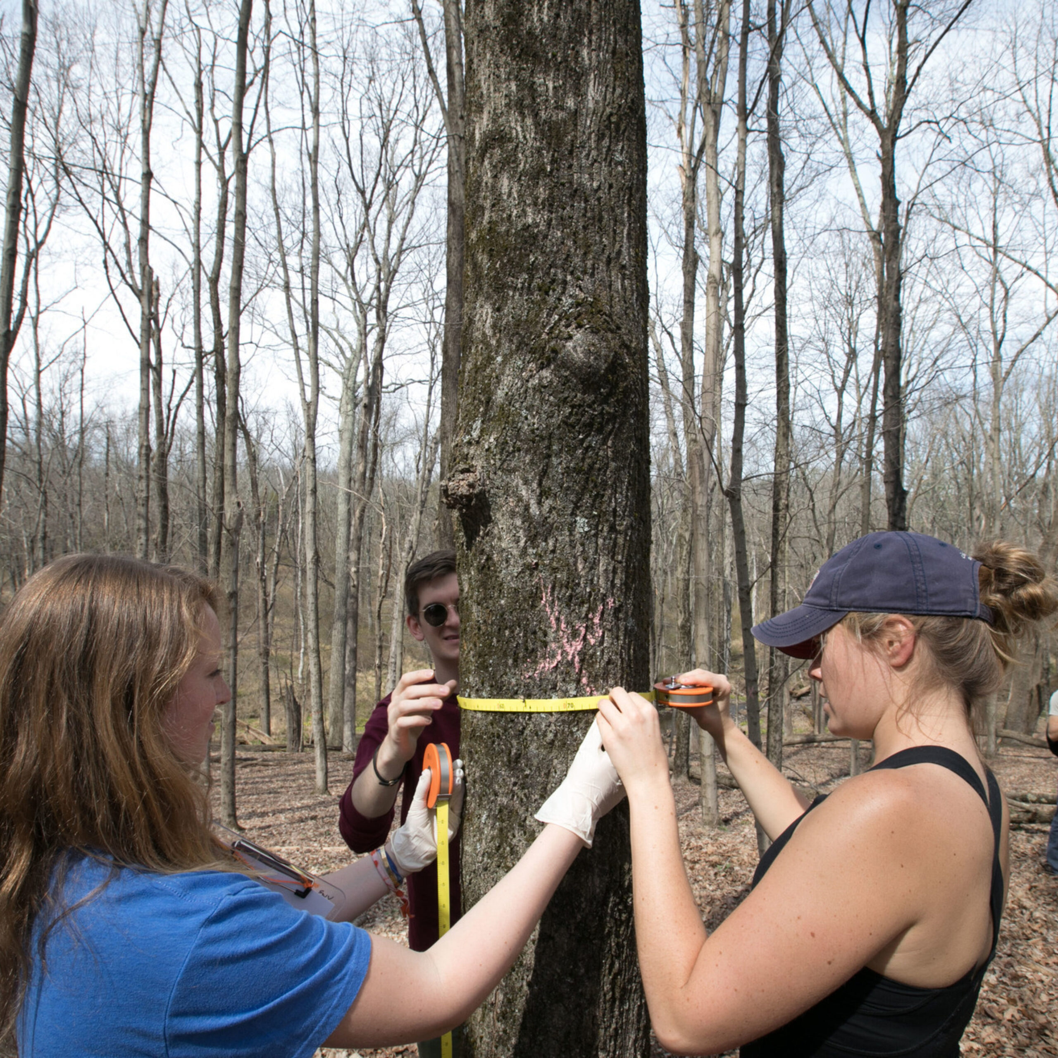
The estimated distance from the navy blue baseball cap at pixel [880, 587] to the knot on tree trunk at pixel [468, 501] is 0.57 m.
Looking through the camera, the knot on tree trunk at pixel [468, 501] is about 1.32 m away.
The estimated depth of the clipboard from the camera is 1.24 m.
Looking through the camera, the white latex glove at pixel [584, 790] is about 1.15 m away.
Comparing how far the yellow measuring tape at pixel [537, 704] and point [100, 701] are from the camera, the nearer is point [100, 701].
